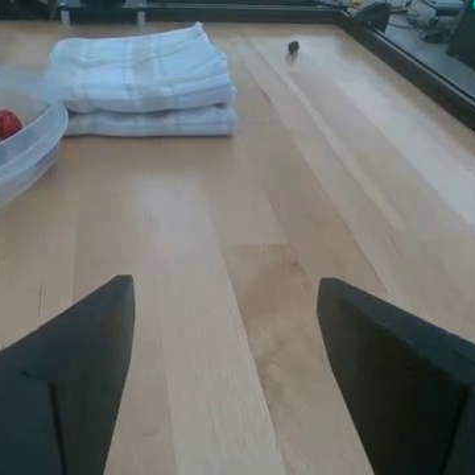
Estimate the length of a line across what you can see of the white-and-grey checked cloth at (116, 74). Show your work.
True size: about 15.4 cm
Opposite edges: (43, 84), (225, 61)
Apparent size = sqrt((225 - 43)^2 + (84 - 61)^2) = 183 px
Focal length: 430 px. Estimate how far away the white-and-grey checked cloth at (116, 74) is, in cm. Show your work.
Depth = focal length * true size / apparent size = 430 * 15.4 / 183 = 36.2 cm
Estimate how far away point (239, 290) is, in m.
0.25
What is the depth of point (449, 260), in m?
0.28
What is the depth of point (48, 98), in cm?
34.5
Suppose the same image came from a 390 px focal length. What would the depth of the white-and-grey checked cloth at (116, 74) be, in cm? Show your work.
Depth = focal length * true size / apparent size = 390 * 15.4 / 183 = 32.8 cm
